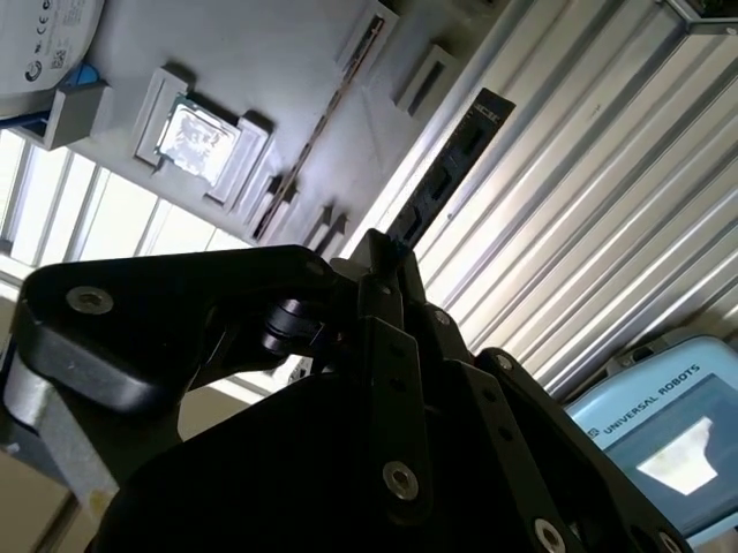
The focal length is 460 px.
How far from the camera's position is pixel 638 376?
0.314m

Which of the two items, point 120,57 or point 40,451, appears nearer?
point 40,451

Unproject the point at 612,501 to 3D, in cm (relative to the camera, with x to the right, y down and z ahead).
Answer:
(4.2, 3.9, 7.7)

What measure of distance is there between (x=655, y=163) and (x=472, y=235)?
0.385 feet

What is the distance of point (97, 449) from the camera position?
2.47 inches

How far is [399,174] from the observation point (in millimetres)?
278

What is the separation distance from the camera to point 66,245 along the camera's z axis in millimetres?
303

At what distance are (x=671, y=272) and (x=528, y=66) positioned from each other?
17.8 centimetres

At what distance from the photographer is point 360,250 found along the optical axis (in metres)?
0.149

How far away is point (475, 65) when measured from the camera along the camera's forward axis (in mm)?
248

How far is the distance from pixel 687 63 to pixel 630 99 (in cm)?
3.2

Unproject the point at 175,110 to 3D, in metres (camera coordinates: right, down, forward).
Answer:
(-0.103, -0.089, 0.242)

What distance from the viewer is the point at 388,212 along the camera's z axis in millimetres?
290

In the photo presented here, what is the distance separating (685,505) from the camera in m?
0.384

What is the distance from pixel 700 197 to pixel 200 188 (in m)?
0.311

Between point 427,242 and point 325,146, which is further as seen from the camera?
point 427,242

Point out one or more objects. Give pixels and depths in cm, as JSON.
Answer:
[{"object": "ribbed counter", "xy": [577, 230], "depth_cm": 29.7}, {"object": "ram", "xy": [450, 173], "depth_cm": 13.4}, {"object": "grey tray", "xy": [290, 59], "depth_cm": 24.0}]

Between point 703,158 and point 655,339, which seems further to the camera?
point 655,339
